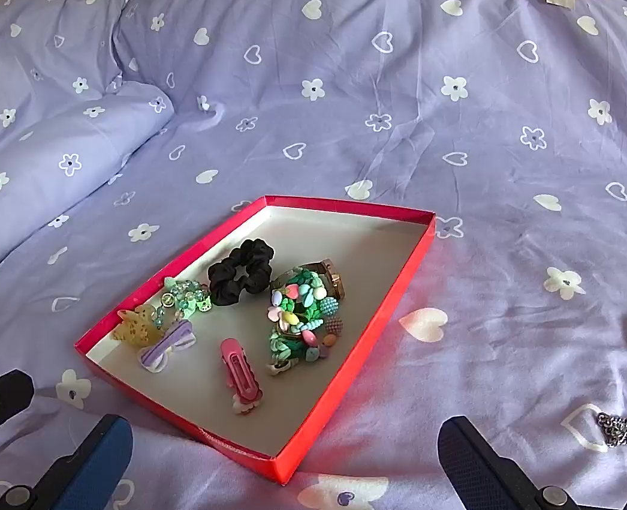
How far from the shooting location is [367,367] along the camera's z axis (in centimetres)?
23.0

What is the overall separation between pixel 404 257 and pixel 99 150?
0.598 m

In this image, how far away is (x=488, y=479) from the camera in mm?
71

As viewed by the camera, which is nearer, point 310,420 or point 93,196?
point 310,420

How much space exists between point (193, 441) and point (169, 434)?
0.019 meters

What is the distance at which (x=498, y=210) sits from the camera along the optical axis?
1.254ft

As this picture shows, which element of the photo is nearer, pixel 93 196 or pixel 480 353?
pixel 480 353

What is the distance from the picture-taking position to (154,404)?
19.4 centimetres

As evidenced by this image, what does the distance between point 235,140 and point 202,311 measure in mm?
414

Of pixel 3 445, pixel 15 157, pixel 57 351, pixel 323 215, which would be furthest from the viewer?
pixel 15 157

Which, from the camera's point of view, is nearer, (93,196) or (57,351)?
(57,351)

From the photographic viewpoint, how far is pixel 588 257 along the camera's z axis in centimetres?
29.4

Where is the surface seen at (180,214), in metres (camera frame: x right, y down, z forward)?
(-0.182, -0.060, 0.487)

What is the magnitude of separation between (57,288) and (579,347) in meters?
0.537

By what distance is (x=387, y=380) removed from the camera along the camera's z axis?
218mm

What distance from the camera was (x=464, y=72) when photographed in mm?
507

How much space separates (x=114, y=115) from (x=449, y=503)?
2.622 ft

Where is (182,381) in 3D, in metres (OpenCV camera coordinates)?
(-0.094, 0.089, 0.241)

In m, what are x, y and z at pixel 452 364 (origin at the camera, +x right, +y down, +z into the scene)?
(0.093, 0.069, 0.223)

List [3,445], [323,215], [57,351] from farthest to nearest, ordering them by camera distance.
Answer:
[323,215]
[57,351]
[3,445]

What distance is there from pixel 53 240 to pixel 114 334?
33.5 cm

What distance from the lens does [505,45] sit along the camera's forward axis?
47.2 centimetres

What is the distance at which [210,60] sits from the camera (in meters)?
0.660
